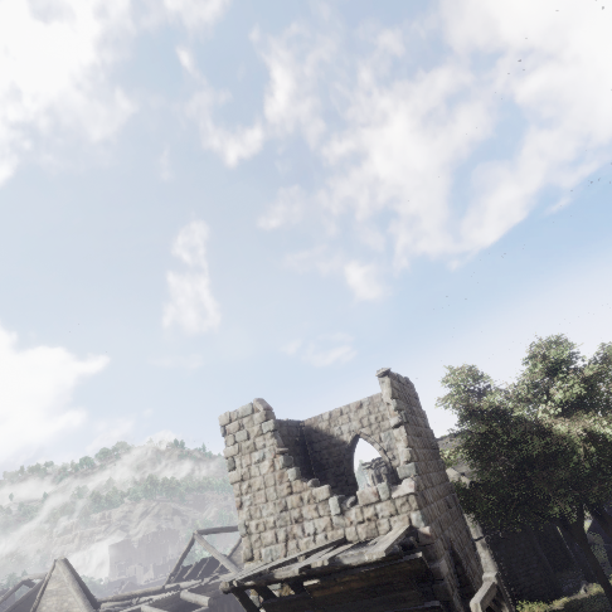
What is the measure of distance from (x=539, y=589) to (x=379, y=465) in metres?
11.7

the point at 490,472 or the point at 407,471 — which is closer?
the point at 407,471

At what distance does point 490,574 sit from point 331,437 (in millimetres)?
10176

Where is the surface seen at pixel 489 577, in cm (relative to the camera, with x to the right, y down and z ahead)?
(385, 585, 812)

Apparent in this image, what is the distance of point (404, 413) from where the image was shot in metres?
13.3

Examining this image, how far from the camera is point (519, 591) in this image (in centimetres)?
2029

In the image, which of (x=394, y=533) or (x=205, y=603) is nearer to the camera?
(x=394, y=533)

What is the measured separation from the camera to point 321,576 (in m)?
9.37

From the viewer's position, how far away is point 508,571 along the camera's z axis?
20753 mm

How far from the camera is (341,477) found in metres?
17.2

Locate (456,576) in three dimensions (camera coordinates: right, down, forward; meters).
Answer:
(4.11, 7.59, 10.56)

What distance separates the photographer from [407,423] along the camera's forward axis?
13386 mm

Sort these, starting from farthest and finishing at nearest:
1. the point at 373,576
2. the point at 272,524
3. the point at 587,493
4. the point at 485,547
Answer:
the point at 485,547 > the point at 587,493 > the point at 272,524 > the point at 373,576

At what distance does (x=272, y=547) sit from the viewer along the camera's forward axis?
12.0 m

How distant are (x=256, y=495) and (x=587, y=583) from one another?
20.1 m

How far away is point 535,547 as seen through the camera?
70.5ft

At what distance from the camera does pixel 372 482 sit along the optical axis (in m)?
33.3

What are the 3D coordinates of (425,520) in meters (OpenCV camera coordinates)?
(3.17, 5.94, 10.42)

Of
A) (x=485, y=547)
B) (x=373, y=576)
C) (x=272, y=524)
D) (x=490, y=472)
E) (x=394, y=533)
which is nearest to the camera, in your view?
(x=373, y=576)

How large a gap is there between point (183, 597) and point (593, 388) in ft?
73.5

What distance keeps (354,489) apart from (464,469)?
1090 centimetres

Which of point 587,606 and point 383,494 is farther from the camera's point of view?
point 587,606

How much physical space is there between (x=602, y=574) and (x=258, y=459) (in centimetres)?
1426
